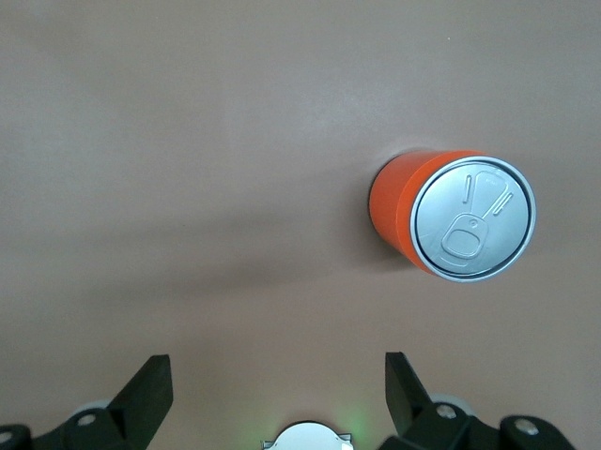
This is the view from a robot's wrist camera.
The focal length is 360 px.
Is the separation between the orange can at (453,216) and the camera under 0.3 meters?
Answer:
Nope
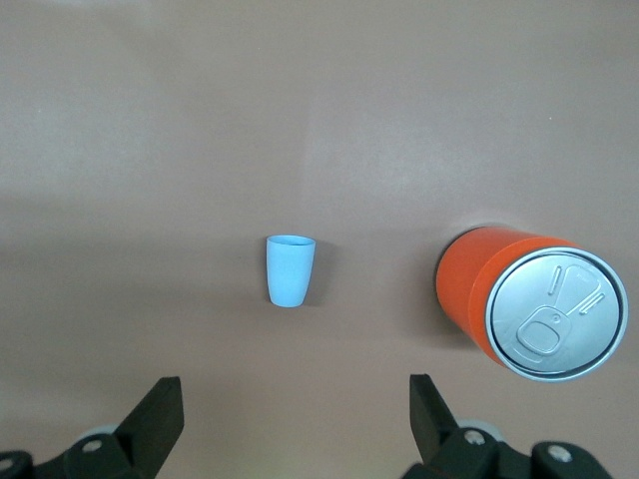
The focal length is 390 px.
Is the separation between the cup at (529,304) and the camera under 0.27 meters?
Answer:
Nope
